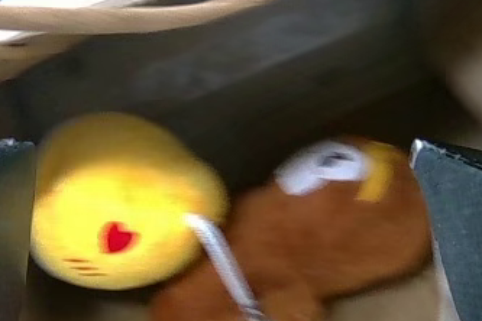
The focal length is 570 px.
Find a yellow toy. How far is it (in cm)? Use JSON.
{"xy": [117, 182], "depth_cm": 19.9}
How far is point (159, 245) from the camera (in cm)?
19.4
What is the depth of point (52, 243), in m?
0.19
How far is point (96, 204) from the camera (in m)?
0.20
